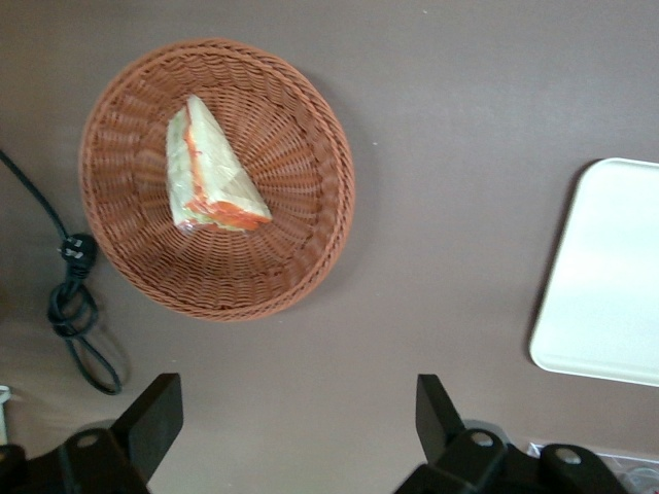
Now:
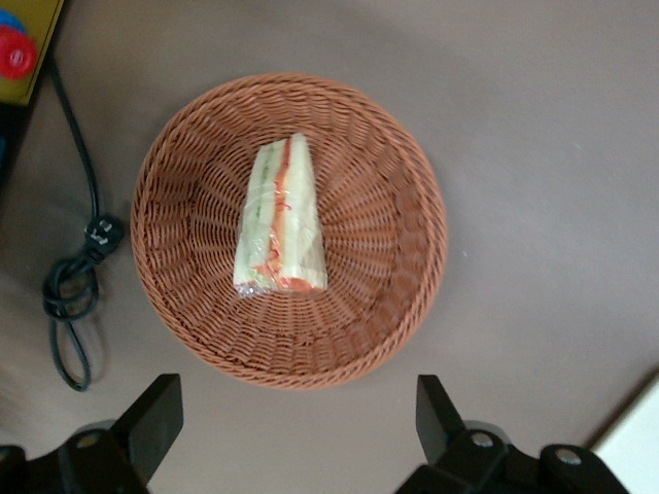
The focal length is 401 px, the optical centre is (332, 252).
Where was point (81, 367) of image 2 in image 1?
[109, 374]
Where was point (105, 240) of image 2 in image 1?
[80, 253]
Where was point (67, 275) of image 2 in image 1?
[63, 298]
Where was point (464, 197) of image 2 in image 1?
[353, 95]
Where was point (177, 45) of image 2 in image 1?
[70, 68]
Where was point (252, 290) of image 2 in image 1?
[193, 225]
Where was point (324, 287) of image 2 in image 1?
[266, 215]
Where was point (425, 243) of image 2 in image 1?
[328, 142]
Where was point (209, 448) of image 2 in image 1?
[241, 401]
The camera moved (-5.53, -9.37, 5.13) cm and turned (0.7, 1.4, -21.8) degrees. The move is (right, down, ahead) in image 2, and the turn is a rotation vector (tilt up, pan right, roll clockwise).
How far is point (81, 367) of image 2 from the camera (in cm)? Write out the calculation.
In image 1: (109, 374)
Lens distortion: small
With the camera's turn undone = (109, 374) rotated by (-0.7, -1.4, 21.8) degrees = (65, 286)
Shift in y = 286 − 367 = -81 px
Pixels from centre = 286 − 252 = 34 px
Depth = (focal length × move down − pixels from centre × move ahead) ÷ shift = (401 × (-9.37) − 34 × 5.13) ÷ (-81) = (-3757.37 − 174.42) ÷ (-81) = -3931.79 ÷ (-81) = 48.5 cm
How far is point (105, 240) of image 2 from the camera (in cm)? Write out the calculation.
In image 1: (80, 253)
Lens distortion: small
With the camera's turn undone = (80, 253) rotated by (-0.7, -1.4, 21.8) degrees = (84, 161)
Shift in y = 161 − 240 = -79 px
Pixels from centre = 161 − 252 = -91 px
Depth = (focal length × move down − pixels from centre × move ahead) ÷ shift = (401 × (-9.37) − (-91) × 5.13) ÷ (-79) = (-3757.37 − (-466.83)) ÷ (-79) = -3290.54 ÷ (-79) = 41.7 cm
